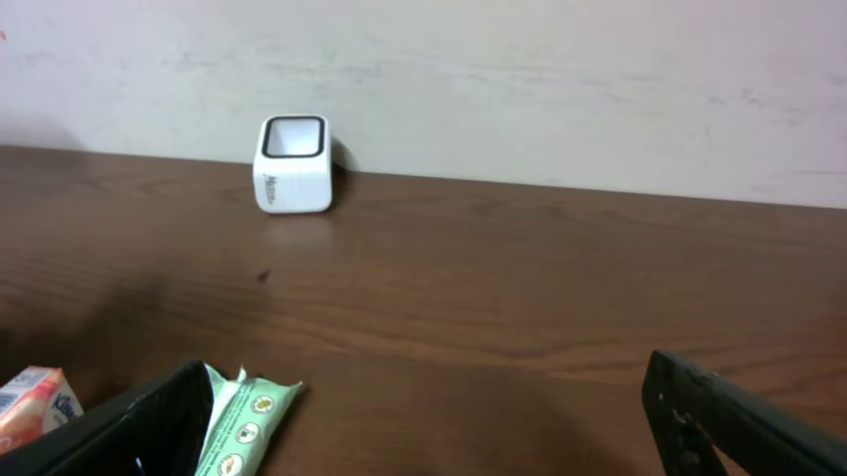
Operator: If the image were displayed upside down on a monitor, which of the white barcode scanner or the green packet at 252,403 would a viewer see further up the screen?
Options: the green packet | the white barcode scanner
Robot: the green packet
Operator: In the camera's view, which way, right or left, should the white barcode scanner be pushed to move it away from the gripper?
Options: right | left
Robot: left
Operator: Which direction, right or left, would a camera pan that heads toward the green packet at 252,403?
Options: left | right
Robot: left
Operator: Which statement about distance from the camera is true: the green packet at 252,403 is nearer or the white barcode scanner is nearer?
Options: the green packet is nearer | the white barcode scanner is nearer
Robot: the green packet is nearer
